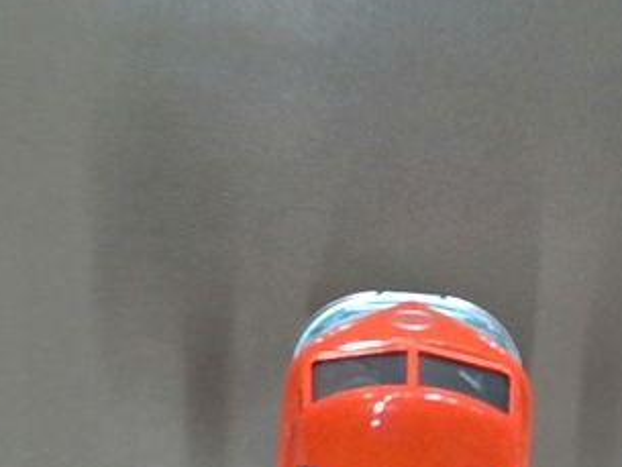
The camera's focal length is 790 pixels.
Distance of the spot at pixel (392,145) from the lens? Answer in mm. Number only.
181
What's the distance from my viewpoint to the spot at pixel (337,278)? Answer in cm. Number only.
18.3
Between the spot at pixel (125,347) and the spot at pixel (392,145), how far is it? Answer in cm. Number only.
7.8
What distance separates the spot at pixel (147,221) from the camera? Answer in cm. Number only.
18.7
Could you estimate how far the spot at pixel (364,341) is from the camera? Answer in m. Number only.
0.143
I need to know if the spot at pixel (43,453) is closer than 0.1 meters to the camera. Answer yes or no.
no
